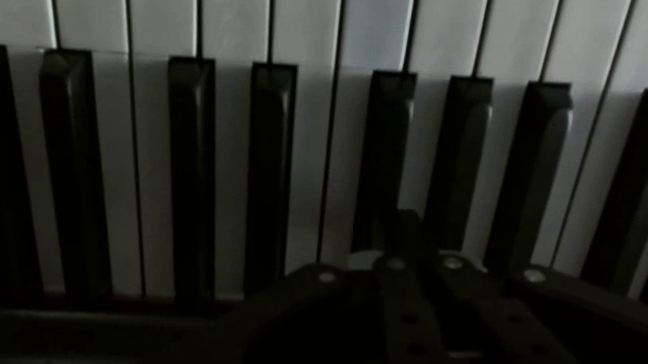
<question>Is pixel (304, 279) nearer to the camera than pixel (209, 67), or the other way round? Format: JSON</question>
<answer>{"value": "pixel (304, 279)"}</answer>
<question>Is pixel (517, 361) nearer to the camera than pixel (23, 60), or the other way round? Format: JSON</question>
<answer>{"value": "pixel (517, 361)"}</answer>
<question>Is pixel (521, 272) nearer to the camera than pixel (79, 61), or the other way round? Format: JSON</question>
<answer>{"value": "pixel (521, 272)"}</answer>
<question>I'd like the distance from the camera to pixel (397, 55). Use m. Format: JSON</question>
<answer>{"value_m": 0.168}</answer>
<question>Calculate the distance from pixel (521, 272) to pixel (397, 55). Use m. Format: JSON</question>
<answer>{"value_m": 0.082}</answer>
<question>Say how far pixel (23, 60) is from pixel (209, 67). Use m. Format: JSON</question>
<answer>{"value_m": 0.062}</answer>
